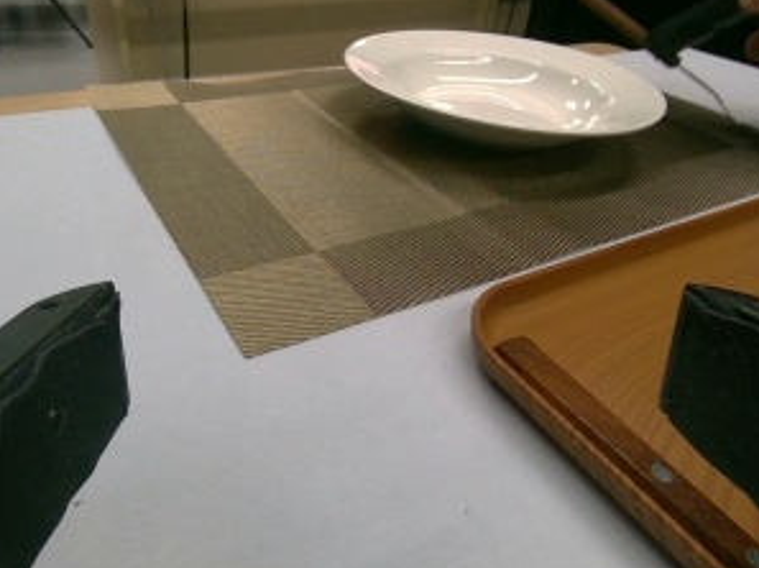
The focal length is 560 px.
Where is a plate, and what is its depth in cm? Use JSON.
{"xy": [502, 83], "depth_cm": 43.6}
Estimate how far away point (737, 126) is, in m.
0.43
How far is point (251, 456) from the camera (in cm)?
16.6
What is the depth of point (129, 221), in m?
0.26
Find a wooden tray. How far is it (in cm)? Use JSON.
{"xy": [691, 257], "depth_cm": 26.6}
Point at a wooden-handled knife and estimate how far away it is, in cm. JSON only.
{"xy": [640, 464], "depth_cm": 15.5}
